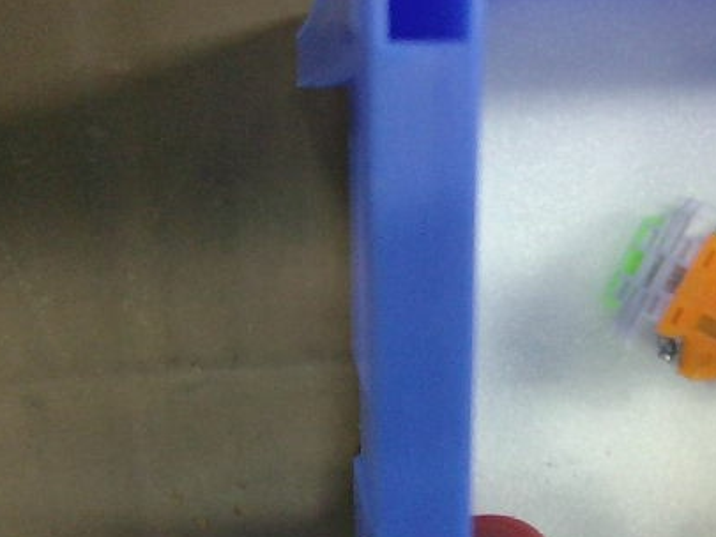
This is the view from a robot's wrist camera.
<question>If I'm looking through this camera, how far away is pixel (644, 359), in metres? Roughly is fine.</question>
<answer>0.24 metres</answer>
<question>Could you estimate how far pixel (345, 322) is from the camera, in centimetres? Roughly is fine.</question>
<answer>24 centimetres</answer>
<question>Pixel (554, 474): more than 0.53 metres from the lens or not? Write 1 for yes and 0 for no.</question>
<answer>0</answer>
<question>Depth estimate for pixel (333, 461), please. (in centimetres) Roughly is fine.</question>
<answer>25 centimetres</answer>
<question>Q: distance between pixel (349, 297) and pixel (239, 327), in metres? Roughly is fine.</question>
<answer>0.03 metres</answer>
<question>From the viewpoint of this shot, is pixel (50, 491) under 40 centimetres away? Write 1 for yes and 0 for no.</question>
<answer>1</answer>
